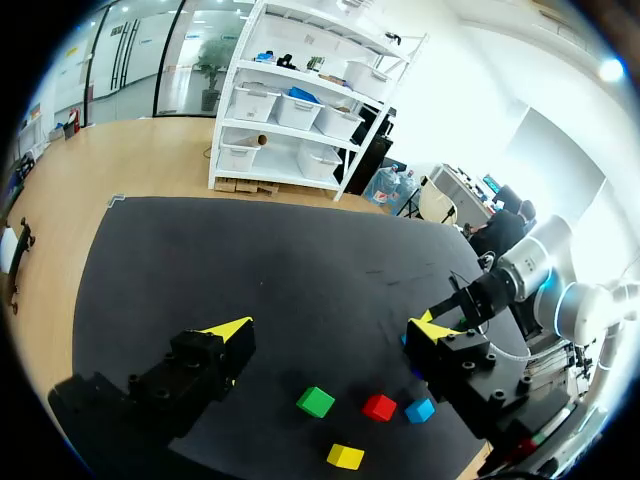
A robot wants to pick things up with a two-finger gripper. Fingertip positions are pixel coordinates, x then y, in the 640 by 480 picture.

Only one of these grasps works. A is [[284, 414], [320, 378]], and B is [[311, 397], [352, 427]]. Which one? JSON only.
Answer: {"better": "A", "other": "finger_hits_object"}

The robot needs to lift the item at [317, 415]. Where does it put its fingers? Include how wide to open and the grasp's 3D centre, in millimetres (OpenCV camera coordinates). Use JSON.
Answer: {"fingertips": [[293, 389], [328, 413]], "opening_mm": 55, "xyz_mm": [-23, 194, 205]}

